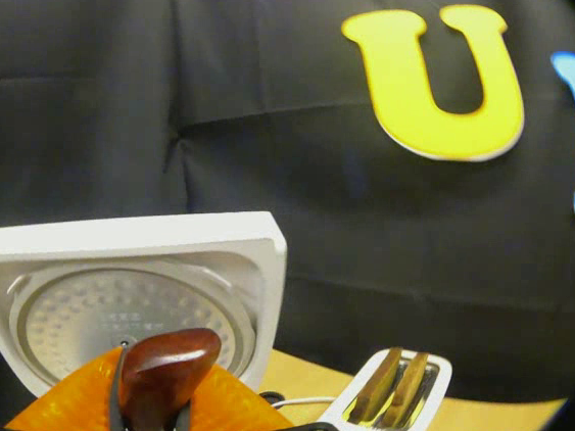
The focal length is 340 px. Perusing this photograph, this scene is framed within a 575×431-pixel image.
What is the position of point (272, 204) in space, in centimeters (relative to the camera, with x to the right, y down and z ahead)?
(-3.0, -2.3, 64.7)

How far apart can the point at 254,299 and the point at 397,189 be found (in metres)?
0.428

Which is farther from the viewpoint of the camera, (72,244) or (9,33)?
(9,33)

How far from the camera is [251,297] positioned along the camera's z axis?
191mm

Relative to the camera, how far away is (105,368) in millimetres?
97

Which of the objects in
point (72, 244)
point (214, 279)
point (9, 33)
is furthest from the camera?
point (9, 33)

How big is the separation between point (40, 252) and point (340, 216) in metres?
0.520

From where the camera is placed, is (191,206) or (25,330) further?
(191,206)

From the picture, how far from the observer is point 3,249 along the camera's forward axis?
12.4 centimetres

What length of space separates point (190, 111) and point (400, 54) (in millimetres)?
474

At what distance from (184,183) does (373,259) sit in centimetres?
46.1

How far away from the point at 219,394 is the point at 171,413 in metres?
0.018

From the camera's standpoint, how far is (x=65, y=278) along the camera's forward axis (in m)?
0.149

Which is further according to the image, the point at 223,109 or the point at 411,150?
the point at 223,109

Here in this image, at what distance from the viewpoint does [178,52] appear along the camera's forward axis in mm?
648

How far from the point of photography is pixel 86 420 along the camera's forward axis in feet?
0.208

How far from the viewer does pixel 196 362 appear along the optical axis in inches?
3.18

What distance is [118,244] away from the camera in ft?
0.490

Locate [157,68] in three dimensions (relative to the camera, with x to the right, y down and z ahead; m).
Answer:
(-0.263, -0.382, 0.637)

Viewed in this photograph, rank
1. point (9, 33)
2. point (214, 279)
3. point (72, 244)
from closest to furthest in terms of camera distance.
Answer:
point (72, 244), point (214, 279), point (9, 33)

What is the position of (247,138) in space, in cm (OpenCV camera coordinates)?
(-7.4, -17.5, 64.8)

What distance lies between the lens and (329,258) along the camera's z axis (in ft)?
2.026

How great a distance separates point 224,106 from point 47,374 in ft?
2.037
